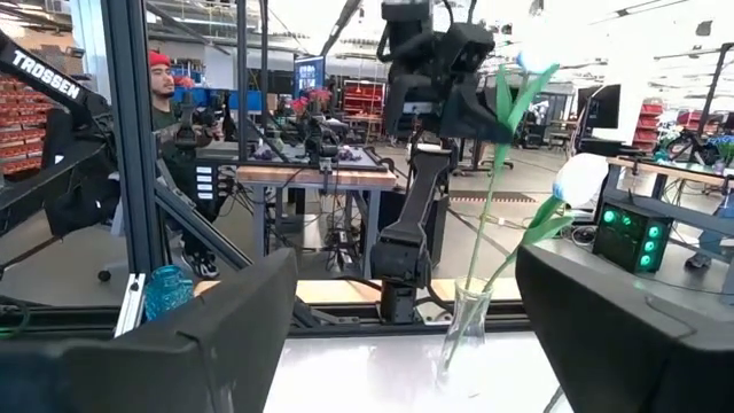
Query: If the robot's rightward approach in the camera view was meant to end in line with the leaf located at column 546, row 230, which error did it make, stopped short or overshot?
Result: stopped short
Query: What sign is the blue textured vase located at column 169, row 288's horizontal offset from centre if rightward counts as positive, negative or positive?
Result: negative
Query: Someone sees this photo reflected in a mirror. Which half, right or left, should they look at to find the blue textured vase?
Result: right
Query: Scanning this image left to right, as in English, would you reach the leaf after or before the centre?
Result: after
